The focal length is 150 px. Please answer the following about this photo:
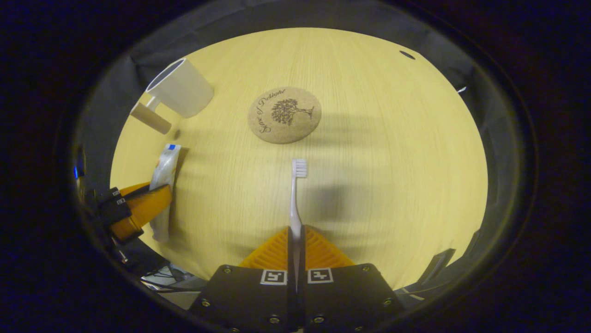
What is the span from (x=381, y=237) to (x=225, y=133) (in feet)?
0.816

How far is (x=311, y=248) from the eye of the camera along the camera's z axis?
0.106m

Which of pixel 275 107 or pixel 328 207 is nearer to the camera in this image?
pixel 328 207

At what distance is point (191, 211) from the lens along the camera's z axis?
0.162 meters

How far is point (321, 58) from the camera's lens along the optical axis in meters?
0.199

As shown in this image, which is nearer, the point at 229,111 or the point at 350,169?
the point at 350,169

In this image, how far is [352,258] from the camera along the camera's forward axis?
134mm

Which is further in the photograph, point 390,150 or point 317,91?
point 317,91

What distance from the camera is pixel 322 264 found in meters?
0.083

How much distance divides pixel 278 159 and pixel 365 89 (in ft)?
0.586

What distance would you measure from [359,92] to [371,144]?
0.316ft

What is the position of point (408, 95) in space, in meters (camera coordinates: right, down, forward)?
(0.191, -0.144, 0.165)

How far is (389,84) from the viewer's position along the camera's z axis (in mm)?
173

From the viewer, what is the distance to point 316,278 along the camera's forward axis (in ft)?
0.208

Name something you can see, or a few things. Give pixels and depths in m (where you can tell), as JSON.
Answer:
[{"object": "white toothbrush", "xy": [295, 216], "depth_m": 0.148}, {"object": "coaster", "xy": [284, 114], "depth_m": 0.173}, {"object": "tube", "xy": [165, 171]}, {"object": "cup", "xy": [181, 92]}]

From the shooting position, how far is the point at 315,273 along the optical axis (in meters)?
0.068

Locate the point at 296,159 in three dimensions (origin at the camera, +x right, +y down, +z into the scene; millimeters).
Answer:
(0, -13, 161)

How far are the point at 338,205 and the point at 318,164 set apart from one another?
5.5 cm
